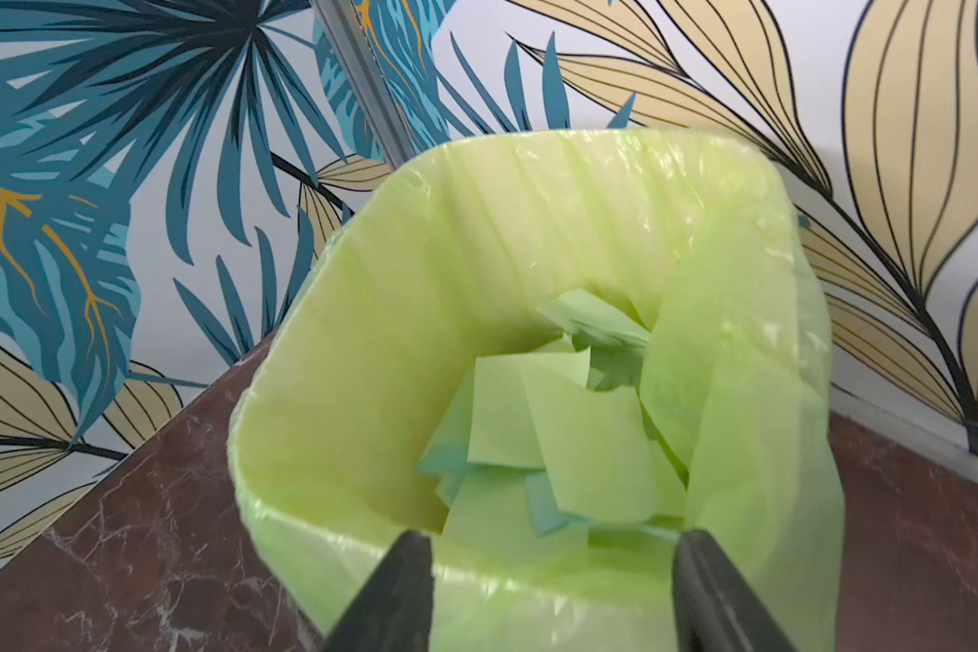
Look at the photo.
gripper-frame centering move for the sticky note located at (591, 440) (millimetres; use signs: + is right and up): (19, -106)
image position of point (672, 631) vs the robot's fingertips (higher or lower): lower
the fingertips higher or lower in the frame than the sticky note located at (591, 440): lower
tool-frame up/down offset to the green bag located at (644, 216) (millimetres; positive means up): -26
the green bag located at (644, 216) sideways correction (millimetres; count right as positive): 50
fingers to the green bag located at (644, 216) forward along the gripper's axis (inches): 8.2
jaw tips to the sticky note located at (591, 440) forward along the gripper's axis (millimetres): 133
